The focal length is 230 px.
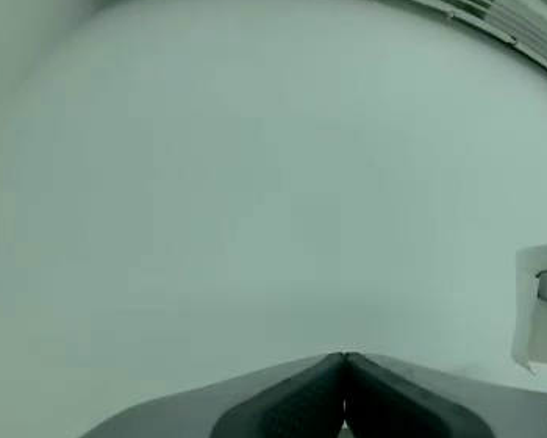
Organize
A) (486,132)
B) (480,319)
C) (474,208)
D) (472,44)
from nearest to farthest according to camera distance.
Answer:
1. (480,319)
2. (474,208)
3. (486,132)
4. (472,44)

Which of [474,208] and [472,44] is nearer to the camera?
[474,208]

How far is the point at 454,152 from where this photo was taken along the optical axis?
1.165ft

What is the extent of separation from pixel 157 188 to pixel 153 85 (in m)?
0.28

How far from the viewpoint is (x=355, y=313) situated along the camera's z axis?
244mm

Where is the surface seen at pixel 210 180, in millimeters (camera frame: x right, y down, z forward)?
(-89, -53, 339)

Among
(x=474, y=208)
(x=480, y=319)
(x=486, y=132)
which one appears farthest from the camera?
(x=486, y=132)

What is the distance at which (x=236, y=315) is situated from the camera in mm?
255

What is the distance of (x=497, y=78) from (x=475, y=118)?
46.0 cm

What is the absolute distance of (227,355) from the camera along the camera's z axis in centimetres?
23.6

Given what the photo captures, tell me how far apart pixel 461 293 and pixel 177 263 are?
1.218ft

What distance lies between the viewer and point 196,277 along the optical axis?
27.7 centimetres

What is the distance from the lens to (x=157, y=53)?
0.55 meters

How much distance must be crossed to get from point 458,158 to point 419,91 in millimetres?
216

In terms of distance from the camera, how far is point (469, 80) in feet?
1.70

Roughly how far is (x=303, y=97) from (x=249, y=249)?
30.7 centimetres

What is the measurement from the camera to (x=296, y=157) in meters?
0.35

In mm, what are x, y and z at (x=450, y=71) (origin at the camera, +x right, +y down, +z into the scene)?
(507, -480, 532)

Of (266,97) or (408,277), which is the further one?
(266,97)

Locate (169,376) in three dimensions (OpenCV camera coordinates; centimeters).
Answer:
(-12.3, 16.6, 23.0)

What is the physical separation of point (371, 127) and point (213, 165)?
270 millimetres

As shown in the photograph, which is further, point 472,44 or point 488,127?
point 472,44

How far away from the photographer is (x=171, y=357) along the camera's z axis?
239 millimetres
